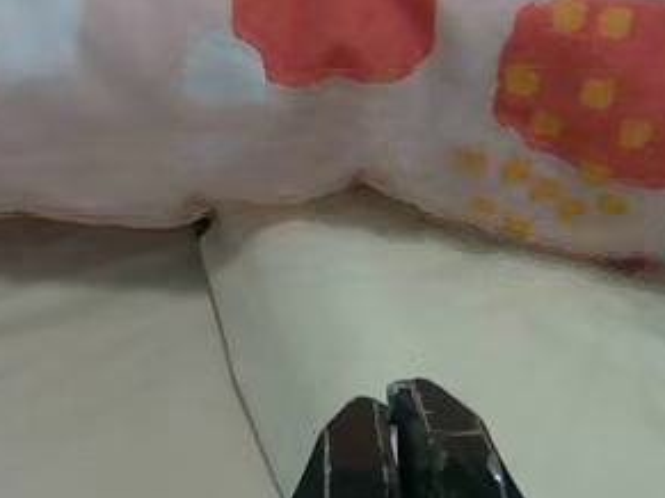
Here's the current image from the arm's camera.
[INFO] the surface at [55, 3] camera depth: 29.0 centimetres
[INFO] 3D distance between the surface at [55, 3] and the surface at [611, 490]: 21.8 centimetres
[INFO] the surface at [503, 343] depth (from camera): 29.5 centimetres
